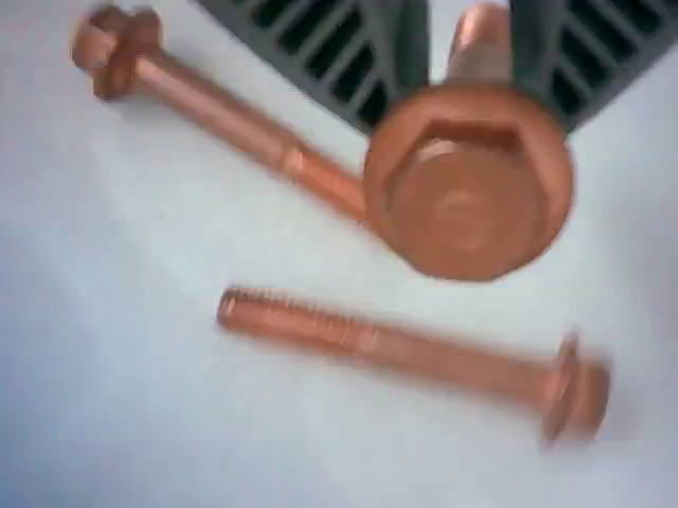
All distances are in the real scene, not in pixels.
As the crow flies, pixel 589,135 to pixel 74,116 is 8.7in.
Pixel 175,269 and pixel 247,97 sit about 3.5in from each other.
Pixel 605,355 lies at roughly 8.6in from the camera.
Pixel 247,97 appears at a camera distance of 8.1in.
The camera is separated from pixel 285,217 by 8.6in.
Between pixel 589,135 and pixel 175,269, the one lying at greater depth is pixel 175,269.
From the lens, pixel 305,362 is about 9.4in away.
